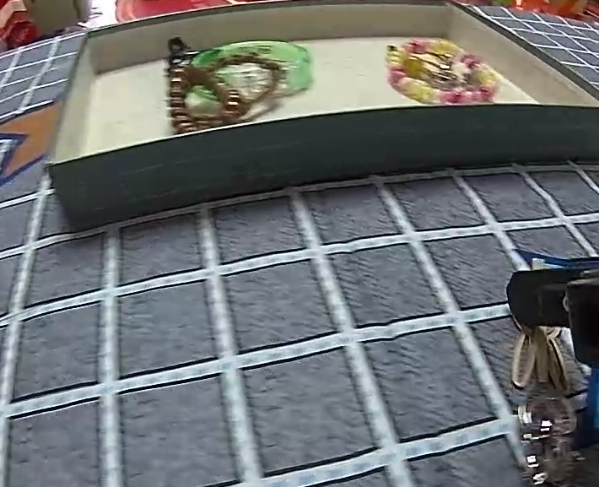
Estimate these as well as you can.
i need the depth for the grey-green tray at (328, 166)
23.0 cm

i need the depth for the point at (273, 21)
38.2 cm

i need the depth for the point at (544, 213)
22.4 cm

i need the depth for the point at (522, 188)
23.8 cm

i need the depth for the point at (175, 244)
20.5 cm

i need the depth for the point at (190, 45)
37.3 cm

